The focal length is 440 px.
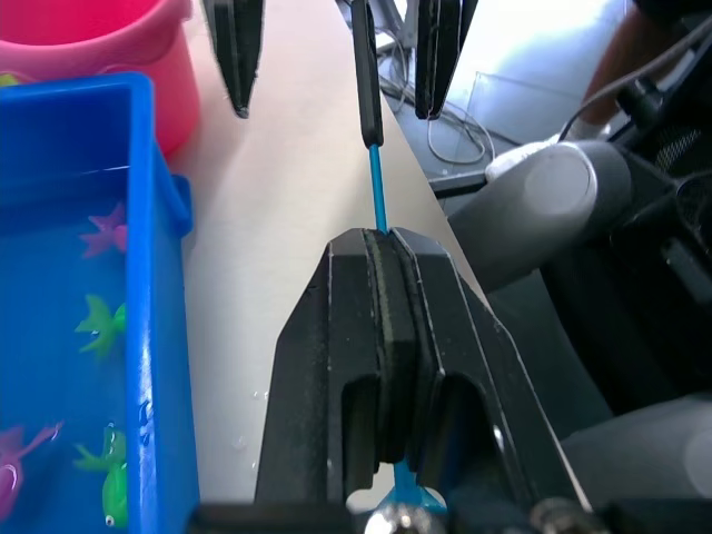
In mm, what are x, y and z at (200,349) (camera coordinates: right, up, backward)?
(-79, -43, -222)

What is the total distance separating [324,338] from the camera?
6.1 centimetres

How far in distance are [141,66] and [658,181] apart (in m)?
0.42

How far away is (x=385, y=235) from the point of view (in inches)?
3.24

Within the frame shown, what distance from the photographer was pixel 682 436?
1.072 ft

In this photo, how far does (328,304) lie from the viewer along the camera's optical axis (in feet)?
0.21

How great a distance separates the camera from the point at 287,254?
26.1 cm

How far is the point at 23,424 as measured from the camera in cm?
18.9

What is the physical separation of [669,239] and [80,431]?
1.400 ft

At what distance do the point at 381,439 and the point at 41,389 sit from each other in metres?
0.20

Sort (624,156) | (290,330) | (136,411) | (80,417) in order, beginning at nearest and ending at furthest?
(290,330), (136,411), (80,417), (624,156)

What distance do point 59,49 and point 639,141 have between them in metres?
0.76

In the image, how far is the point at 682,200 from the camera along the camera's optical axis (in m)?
0.35

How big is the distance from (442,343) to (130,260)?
149mm

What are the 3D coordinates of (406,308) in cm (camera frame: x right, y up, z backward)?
(0.7, -0.6, -6.5)

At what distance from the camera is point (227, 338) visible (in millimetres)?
228

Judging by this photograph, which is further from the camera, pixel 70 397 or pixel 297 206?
pixel 297 206

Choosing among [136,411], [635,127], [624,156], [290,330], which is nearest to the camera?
[290,330]

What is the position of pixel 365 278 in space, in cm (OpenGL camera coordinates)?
(0.1, -0.2, -6.8)

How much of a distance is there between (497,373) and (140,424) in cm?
12.8

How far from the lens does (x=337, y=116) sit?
1.078 ft

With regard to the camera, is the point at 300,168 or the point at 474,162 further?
the point at 474,162
